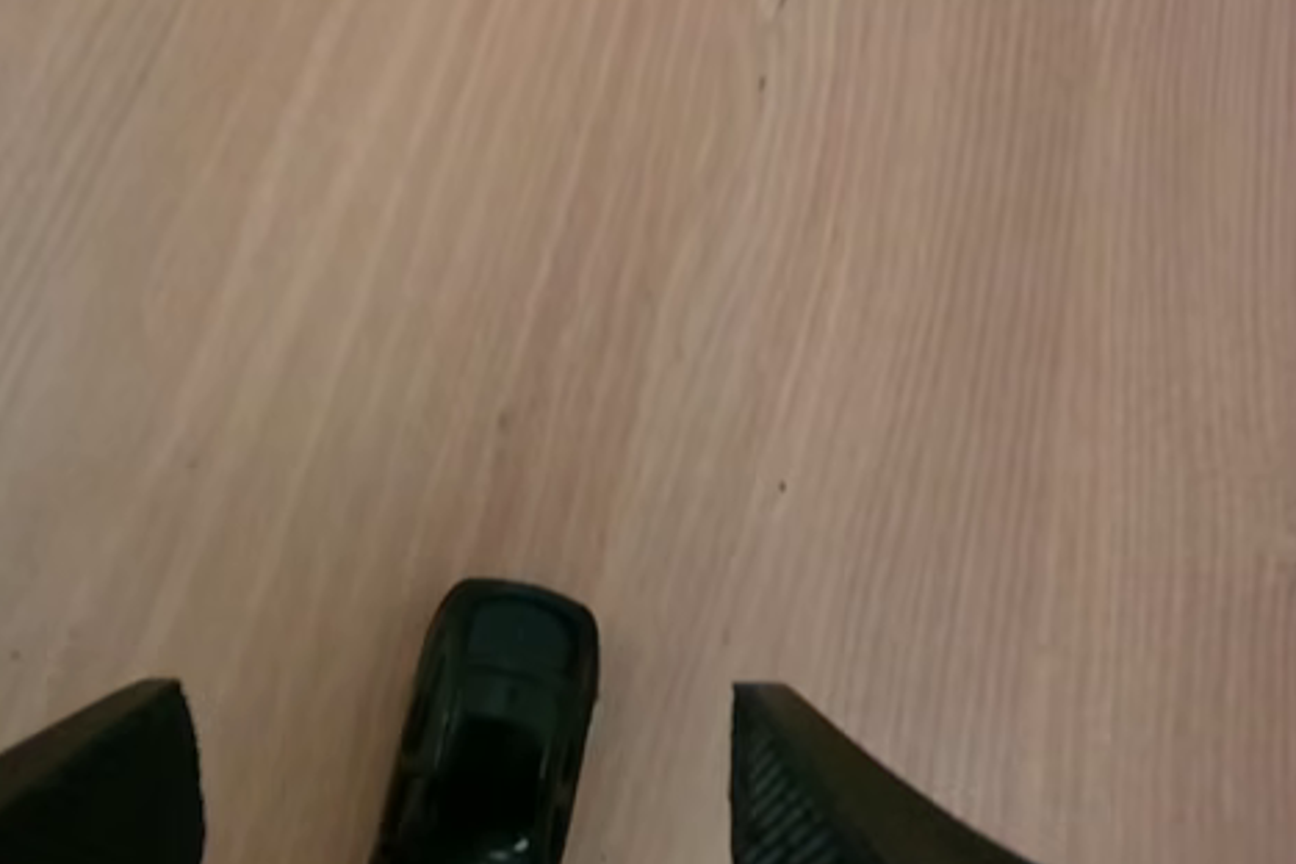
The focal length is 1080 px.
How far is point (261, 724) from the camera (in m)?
0.17
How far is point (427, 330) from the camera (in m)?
0.20
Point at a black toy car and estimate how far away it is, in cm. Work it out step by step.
Location: (477, 826)
Edge pixels: (389, 795), (567, 837)
Size in the image = √((567 − 389)² + (837 − 795)²) = 183 px
True size ≈ 2.7 cm
Distance from the camera = focal length × true size ÷ size in the image = 1080 × 2.7 ÷ 183 = 15.9 cm
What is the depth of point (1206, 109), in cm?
24.7
